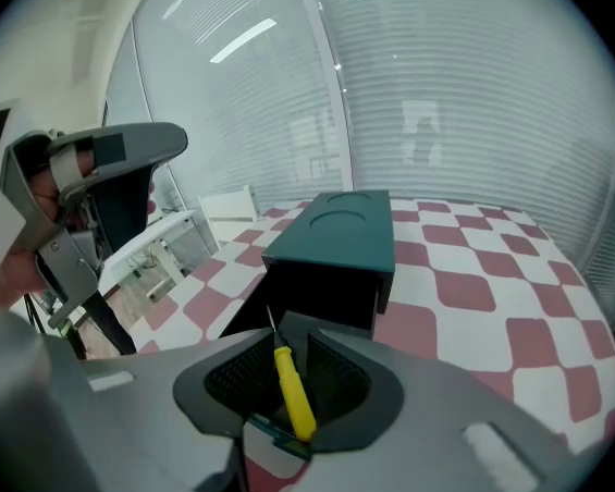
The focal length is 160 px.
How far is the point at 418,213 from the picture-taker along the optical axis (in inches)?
13.17

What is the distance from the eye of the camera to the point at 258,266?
0.920 feet

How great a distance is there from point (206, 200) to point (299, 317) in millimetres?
672

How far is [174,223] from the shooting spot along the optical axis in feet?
2.359

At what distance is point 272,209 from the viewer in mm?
538

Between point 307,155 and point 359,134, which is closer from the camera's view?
point 359,134

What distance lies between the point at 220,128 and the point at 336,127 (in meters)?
0.460

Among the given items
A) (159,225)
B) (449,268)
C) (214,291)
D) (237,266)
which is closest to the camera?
(449,268)

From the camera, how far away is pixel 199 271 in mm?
296

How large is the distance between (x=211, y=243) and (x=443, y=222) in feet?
4.010

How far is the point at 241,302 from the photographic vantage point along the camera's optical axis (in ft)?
0.700

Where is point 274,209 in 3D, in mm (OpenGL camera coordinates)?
(-108, 122, -535)

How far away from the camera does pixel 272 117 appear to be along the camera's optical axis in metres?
0.443

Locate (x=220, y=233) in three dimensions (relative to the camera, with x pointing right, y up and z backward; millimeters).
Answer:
(-407, 61, -710)

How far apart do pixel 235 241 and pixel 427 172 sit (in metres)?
0.536

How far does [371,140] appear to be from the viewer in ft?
1.291

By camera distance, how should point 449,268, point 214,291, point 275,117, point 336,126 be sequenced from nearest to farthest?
point 449,268 < point 214,291 < point 336,126 < point 275,117

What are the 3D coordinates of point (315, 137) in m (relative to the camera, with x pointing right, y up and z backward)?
(0.026, 0.324, -0.444)

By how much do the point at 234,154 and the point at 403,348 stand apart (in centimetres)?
74.6

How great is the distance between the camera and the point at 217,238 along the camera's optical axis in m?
0.750

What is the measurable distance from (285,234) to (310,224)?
0.038m

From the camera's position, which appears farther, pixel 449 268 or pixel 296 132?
pixel 296 132

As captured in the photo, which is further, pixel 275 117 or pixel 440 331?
pixel 275 117
